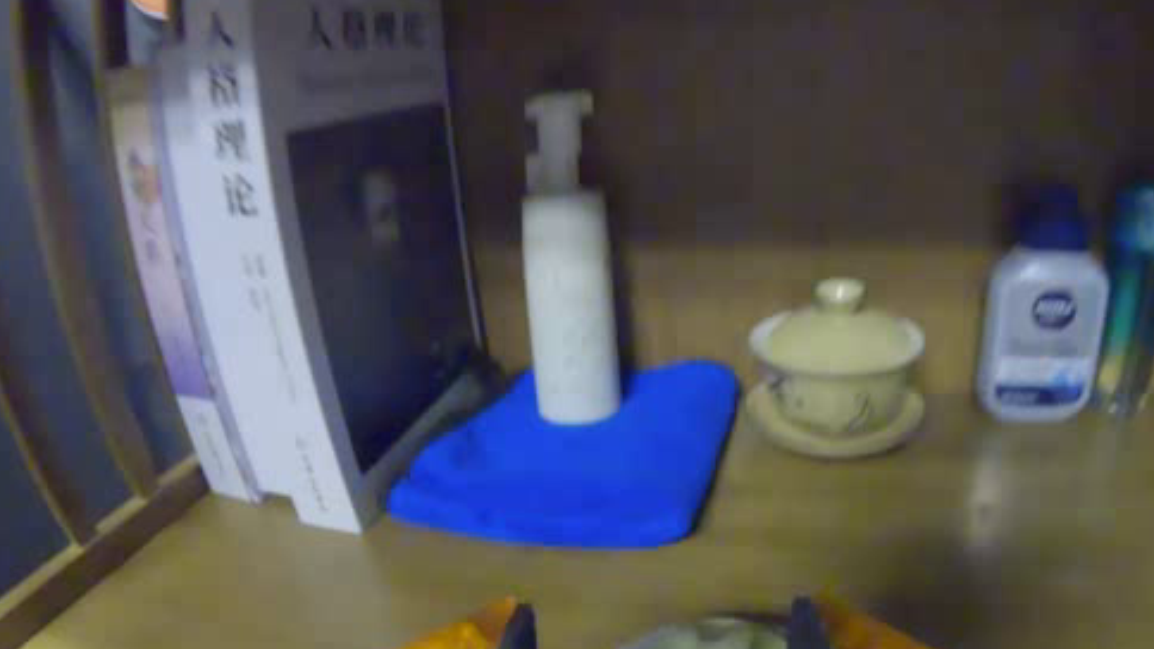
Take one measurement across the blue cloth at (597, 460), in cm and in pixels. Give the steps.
Physical size ≈ 14.6 cm
Opposite edges: (404, 476), (720, 450)
Apparent size = √((720 − 404)² + (476 − 450)²) = 317 px
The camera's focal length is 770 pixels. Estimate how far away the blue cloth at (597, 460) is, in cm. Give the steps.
Distance = focal length × physical size / apparent size = 770 × 14.6 / 317 = 35.5 cm
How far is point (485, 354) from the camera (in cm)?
45.3
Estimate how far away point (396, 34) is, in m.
0.342
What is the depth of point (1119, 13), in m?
0.331
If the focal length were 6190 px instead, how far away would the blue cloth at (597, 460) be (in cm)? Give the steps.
Distance = focal length × physical size / apparent size = 6190 × 14.6 / 317 = 285.1 cm
